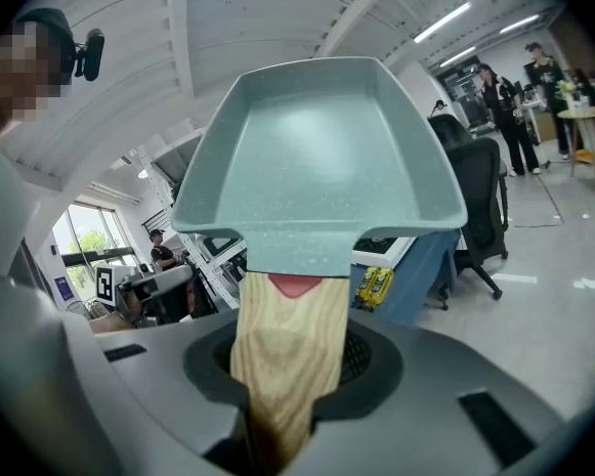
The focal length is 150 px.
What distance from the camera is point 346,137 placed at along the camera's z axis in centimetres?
12.3

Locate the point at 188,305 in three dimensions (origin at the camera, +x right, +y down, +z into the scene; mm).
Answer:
(-197, 126, 237)

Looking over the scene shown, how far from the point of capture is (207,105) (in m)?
1.256

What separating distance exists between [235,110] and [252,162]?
73 mm

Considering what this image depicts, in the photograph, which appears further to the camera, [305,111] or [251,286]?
[305,111]

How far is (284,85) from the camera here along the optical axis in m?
0.129

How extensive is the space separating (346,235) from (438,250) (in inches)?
28.61

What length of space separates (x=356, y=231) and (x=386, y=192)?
0.068 m

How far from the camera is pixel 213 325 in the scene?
6.4 cm

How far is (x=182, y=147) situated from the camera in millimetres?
860

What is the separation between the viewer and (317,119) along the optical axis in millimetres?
130

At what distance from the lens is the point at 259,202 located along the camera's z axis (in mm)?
122

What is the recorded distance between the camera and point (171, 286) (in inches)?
7.58

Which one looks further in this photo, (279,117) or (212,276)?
(212,276)

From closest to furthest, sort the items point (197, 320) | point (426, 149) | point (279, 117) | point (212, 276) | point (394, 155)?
point (197, 320) → point (426, 149) → point (394, 155) → point (279, 117) → point (212, 276)

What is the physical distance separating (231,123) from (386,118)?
16.0cm

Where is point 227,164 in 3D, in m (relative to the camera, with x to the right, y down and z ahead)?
(-0.065, -0.068, 0.127)

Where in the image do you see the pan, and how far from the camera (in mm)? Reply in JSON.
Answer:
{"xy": [316, 155], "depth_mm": 124}
